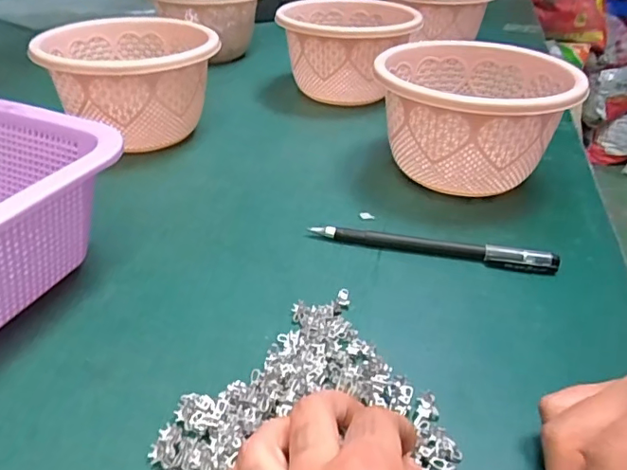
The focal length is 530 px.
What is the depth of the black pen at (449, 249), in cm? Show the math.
Edge pixels: (310, 233), (559, 265)
True size parallel to the image plane ~ 16.0 cm
Apparent size = sqrt((559 - 310)**2 + (265 - 233)**2) = 251 px
Depth = focal length * true size / apparent size = 530 * 16.0 / 251 = 33.8 cm
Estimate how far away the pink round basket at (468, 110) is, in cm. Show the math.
Edge pixels: (377, 78), (588, 78)
True size parallel to the image plane ~ 16.3 cm
Apparent size = 588 - 377 = 211 px
Depth = focal length * true size / apparent size = 530 * 16.3 / 211 = 40.9 cm
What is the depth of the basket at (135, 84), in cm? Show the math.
Edge pixels: (27, 47), (221, 46)
True size parallel to the image plane ~ 16.9 cm
Apparent size = sqrt((221 - 27)**2 + (47 - 46)**2) = 194 px
Depth = focal length * true size / apparent size = 530 * 16.9 / 194 = 46.2 cm
